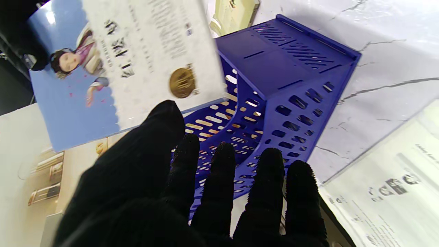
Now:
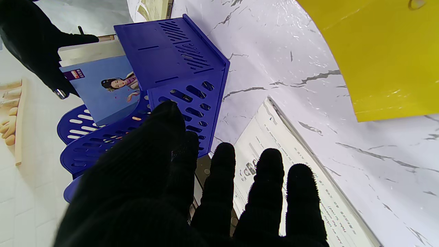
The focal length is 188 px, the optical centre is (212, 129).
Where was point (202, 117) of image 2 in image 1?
[311, 125]
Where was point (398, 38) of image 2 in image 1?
out of view
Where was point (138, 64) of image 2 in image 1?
[250, 73]
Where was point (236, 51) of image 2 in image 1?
[379, 38]
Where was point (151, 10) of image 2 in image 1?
[225, 23]
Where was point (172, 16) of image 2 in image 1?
[257, 21]
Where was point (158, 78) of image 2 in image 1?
[279, 84]
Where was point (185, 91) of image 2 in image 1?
[303, 96]
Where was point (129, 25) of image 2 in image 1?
[225, 36]
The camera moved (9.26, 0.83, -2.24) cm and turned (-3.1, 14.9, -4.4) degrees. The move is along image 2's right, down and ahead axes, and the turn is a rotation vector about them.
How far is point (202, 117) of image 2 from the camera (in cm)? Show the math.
In image 1: (311, 125)
Lens distortion: small
Corrected for the turn = (311, 125) rotated by (3.1, -14.9, 4.4) degrees = (255, 121)
Shift in x = 255 − 202 = 53 px
Pixels from centre = 255 − 212 = 43 px
Depth = (focal length × move right − pixels from centre × move ahead) / shift = (188 × 9.26 − 43 × (-2.24)) / 53 = (1740.88 − (-96.32)) / 53 = 1837.2 / 53 = 34.7 cm
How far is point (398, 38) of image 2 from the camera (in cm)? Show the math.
In image 1: out of view, so can't triangulate
Depth by eye ≈ 9.6 cm
